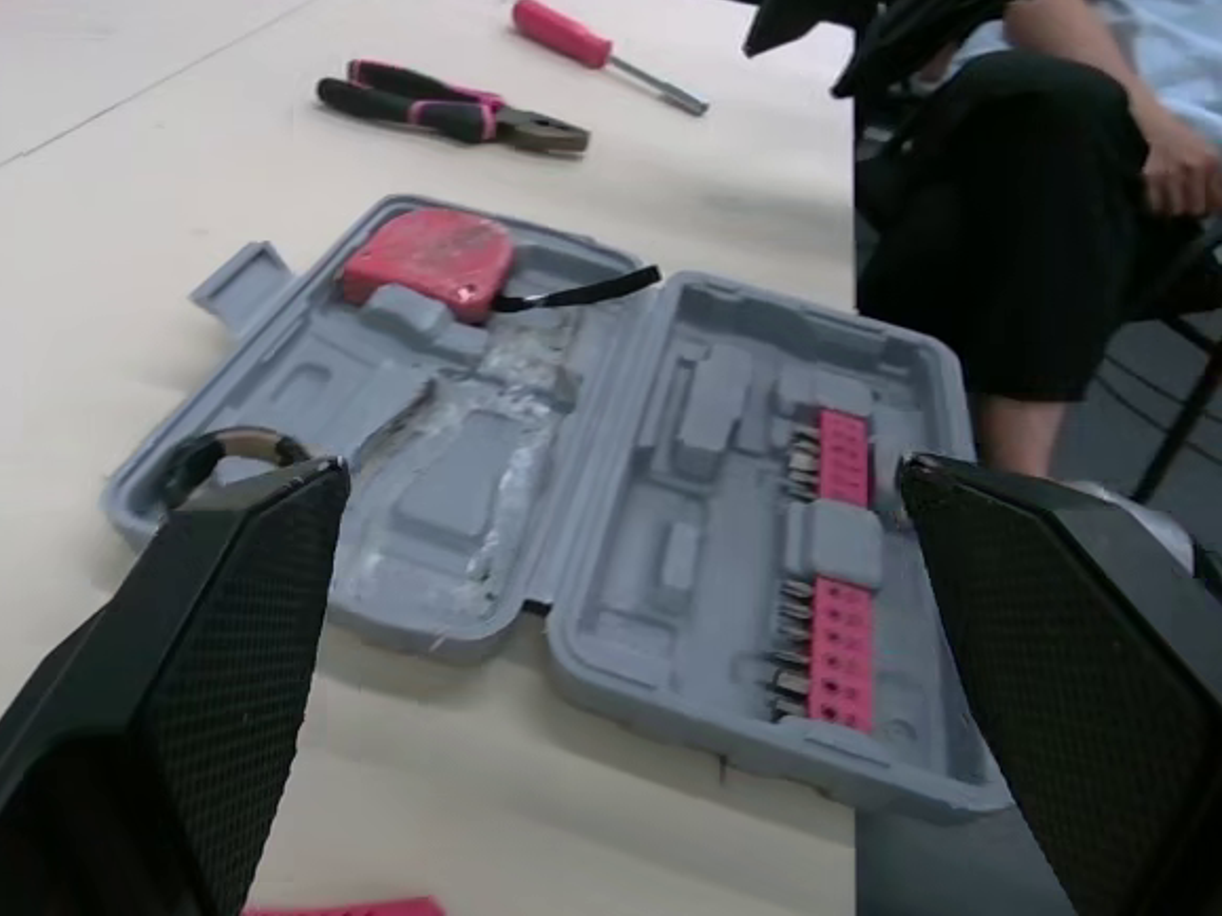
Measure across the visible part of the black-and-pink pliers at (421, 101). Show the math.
Physical size ≈ 15.3 cm
Edge pixels: (323, 79), (588, 141)
Apparent size = √((588 - 323)² + (141 - 79)²) = 272 px
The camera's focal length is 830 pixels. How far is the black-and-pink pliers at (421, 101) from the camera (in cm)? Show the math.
Depth = focal length × physical size / apparent size = 830 × 15.3 / 272 = 46.7 cm
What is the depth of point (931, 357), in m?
0.327
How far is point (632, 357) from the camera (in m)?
0.306
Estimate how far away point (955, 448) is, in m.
0.288
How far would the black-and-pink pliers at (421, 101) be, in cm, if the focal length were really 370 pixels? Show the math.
Depth = focal length × physical size / apparent size = 370 × 15.3 / 272 = 20.8 cm
